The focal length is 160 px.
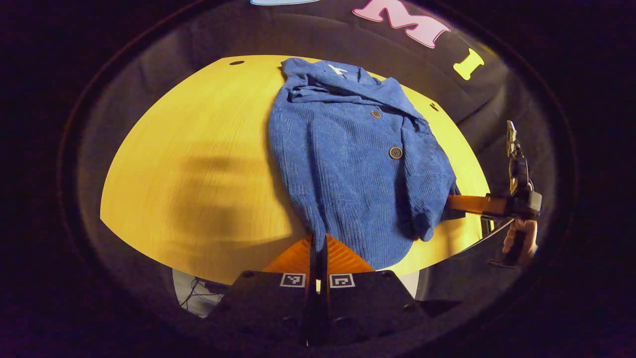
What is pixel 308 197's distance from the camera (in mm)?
150

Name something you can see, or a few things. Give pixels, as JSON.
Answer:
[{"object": "blue ribbed knit cardigan", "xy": [348, 163]}, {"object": "round pale yellow wooden table", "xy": [199, 173]}]

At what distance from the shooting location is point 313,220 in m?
0.137

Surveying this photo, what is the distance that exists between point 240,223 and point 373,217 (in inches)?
5.51

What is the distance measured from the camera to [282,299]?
0.051m

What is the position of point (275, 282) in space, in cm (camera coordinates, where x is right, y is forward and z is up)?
(-2.2, 6.5, -5.7)

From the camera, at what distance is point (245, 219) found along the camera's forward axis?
0.148 m

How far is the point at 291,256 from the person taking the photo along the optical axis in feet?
0.321

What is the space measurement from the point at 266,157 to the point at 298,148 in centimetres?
4.2

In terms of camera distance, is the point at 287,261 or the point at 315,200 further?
the point at 315,200

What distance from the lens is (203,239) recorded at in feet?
0.415

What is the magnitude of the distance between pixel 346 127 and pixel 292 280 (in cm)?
20.9

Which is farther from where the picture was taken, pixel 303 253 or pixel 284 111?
pixel 284 111

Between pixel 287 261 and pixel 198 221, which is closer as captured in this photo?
pixel 287 261

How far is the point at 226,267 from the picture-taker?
121mm

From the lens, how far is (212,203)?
0.145 m

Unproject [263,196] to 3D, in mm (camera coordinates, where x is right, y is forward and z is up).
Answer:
(-58, 162, -15)

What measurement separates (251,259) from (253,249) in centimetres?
1.2
